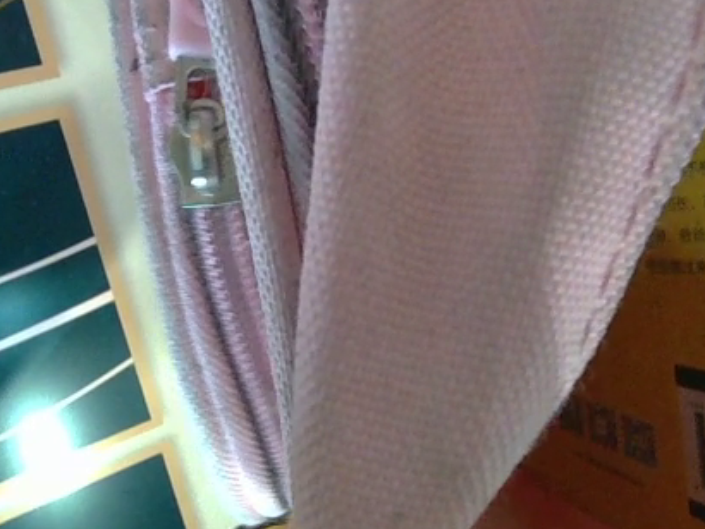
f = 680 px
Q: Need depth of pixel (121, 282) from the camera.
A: 614 millimetres
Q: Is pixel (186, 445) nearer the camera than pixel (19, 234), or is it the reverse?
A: pixel (19, 234)
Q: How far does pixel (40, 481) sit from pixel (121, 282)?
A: 208 millimetres
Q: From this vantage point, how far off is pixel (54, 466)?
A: 620 millimetres
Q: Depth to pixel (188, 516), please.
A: 725 millimetres
